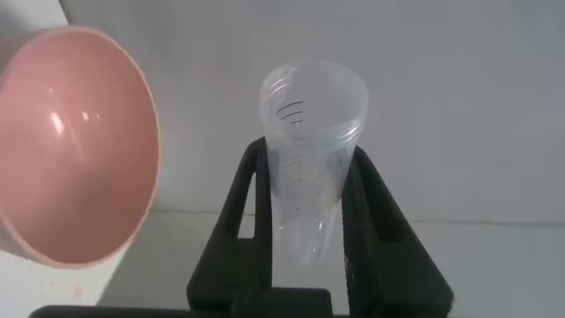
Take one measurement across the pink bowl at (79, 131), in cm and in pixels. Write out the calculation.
Actual size ≈ 13.6 cm
Opposite edges: (79, 26), (79, 266)
Apparent size = 266 - 26 = 240 px
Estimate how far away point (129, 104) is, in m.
0.234
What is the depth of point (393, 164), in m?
0.316
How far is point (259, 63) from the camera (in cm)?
25.6
